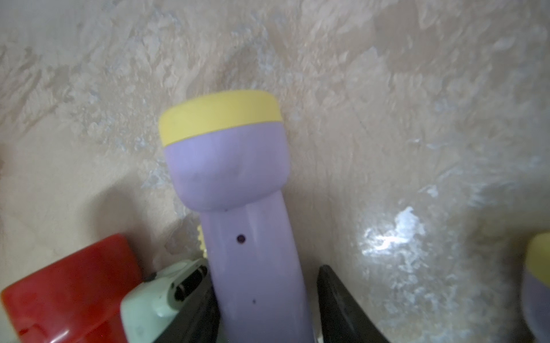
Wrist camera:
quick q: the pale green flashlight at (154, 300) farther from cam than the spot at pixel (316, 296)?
no
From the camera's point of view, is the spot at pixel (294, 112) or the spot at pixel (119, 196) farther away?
the spot at pixel (119, 196)
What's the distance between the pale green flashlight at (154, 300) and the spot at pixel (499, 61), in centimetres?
16.2cm
